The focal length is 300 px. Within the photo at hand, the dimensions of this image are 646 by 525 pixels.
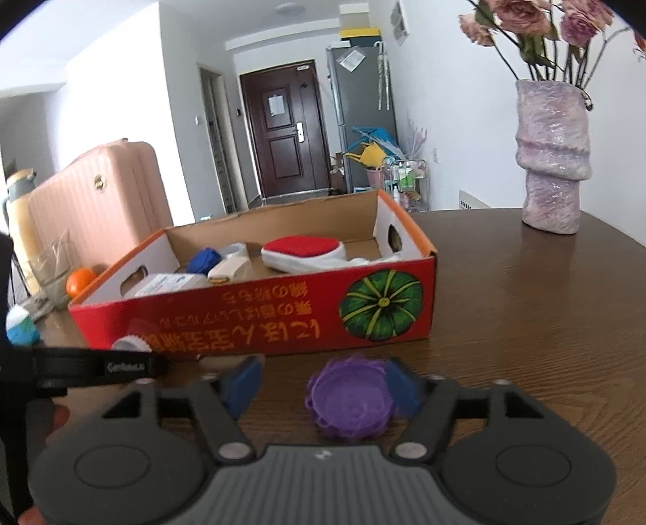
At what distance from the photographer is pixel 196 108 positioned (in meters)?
2.619

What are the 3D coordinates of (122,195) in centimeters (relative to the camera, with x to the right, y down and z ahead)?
(-33.2, -15.9, 39.5)

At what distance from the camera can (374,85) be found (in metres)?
2.370

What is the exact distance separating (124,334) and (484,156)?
4.154ft

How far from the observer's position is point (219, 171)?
3.317 m

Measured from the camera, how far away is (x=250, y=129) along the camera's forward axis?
4170mm

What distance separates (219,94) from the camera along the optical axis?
3267 mm

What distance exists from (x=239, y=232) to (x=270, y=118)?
456.1 centimetres

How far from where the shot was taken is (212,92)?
316.1cm

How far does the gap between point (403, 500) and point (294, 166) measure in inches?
192.95

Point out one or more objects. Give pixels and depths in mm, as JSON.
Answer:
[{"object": "table", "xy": [545, 322], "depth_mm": 214}]

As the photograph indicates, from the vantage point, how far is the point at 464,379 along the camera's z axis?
18.4 cm

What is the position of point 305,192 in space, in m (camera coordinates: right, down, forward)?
(-0.298, -1.604, 4.640)

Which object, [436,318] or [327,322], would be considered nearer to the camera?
[327,322]

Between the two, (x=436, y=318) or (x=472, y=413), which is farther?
(x=436, y=318)

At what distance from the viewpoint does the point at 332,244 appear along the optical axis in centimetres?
30.9

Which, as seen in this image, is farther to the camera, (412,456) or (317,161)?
(317,161)

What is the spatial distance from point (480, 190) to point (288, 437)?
1260 millimetres
